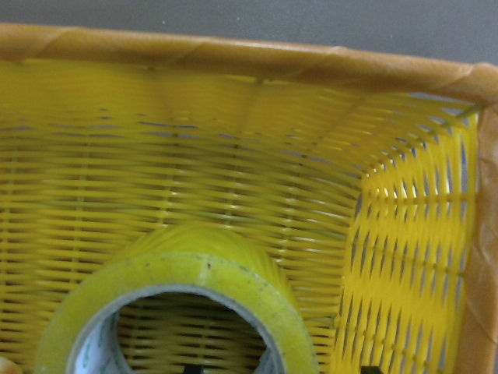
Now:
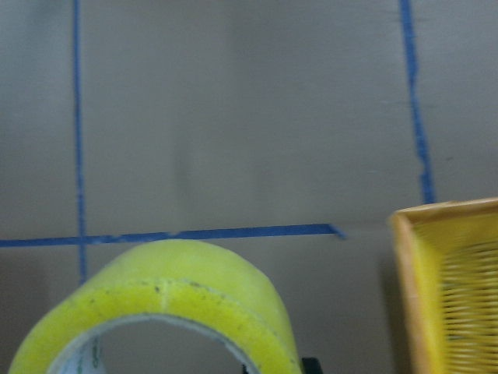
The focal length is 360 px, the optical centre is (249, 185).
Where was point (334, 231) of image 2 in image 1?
out of view
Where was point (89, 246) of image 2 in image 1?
out of view
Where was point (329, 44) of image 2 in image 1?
out of view
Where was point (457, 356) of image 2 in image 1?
out of view
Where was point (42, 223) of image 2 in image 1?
out of view
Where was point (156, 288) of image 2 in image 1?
moved
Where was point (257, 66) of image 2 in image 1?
out of view
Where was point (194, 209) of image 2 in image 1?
out of view
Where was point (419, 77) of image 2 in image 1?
out of view
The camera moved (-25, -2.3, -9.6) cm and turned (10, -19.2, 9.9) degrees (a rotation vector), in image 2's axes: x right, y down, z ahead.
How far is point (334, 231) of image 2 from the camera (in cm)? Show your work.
Match in image 1: out of view, so can't triangulate
Estimated depth ≈ 35.4 cm
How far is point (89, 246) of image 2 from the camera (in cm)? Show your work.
Match in image 1: out of view, so can't triangulate
Estimated depth ≈ 45.0 cm
